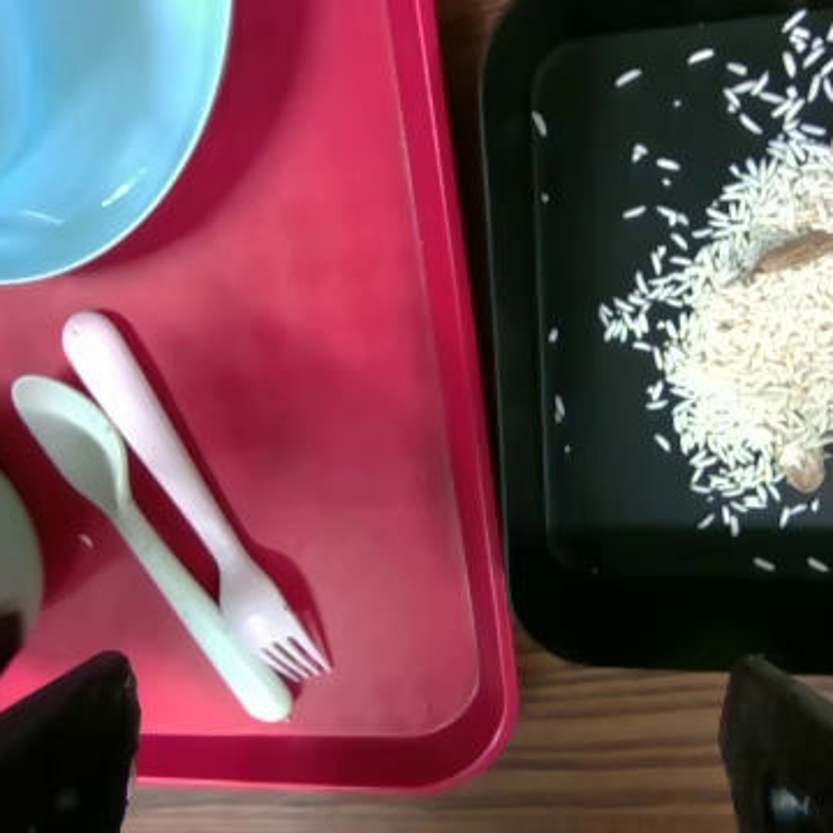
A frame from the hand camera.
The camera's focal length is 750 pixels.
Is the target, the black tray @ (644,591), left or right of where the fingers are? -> Right.
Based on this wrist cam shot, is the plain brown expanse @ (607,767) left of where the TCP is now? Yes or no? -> No.
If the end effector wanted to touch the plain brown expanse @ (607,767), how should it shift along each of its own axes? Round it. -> 7 cm to the right, 16 cm down, 13 cm forward.
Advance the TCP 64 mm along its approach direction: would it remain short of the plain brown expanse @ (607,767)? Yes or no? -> Yes.
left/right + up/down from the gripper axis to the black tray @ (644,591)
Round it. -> 7 cm to the right, 9 cm down.
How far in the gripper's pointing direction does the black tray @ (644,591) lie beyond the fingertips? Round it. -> About 13 cm.
